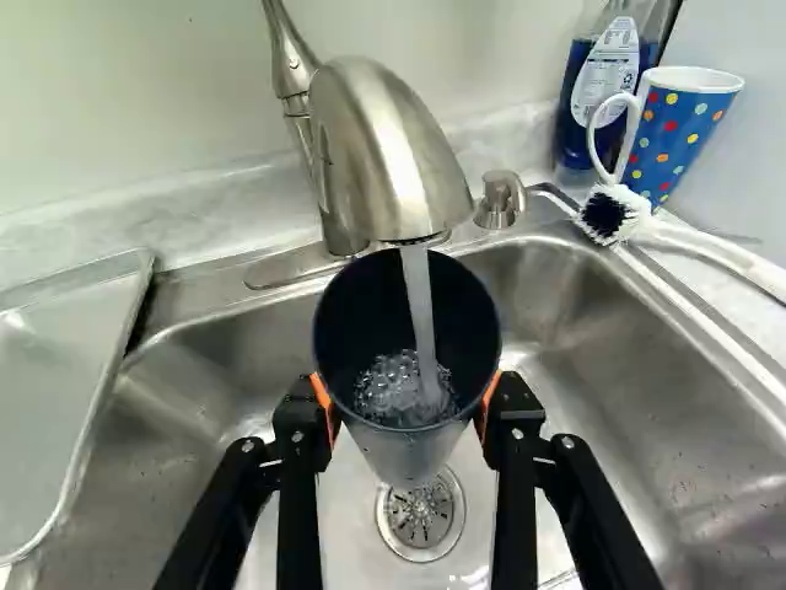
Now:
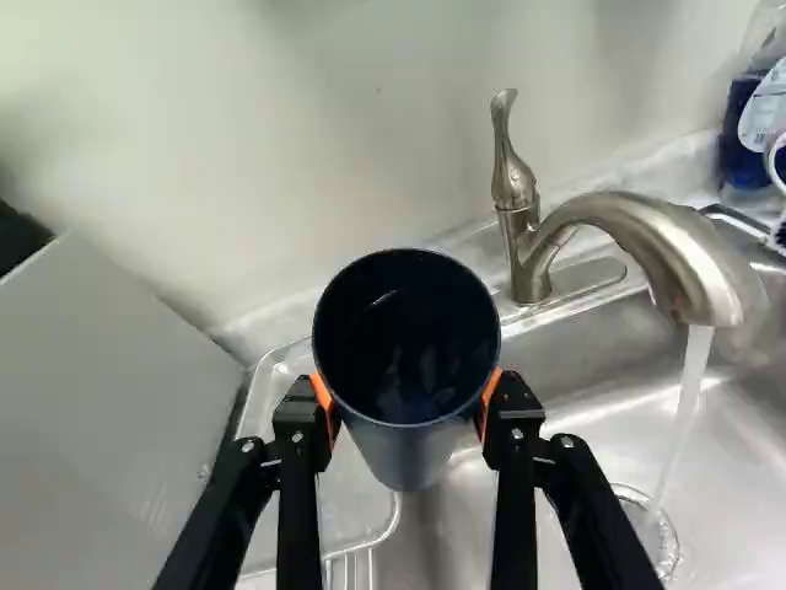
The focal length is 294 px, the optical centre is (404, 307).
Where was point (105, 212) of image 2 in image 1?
out of view
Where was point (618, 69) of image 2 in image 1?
out of view
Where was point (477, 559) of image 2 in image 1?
[255, 552]
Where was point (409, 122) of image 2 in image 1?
out of view
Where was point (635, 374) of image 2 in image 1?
hidden
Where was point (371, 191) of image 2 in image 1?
[129, 64]
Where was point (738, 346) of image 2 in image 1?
[543, 321]
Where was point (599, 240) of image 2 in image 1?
hidden
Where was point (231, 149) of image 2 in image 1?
out of view
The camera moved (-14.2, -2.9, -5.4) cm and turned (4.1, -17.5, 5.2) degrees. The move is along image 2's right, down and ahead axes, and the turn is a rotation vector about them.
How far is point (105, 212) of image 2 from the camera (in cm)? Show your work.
In image 1: out of view, so can't triangulate
Estimated depth ≈ 38.5 cm
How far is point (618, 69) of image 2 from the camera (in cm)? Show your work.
In image 1: out of view, so can't triangulate
Estimated depth ≈ 35.0 cm
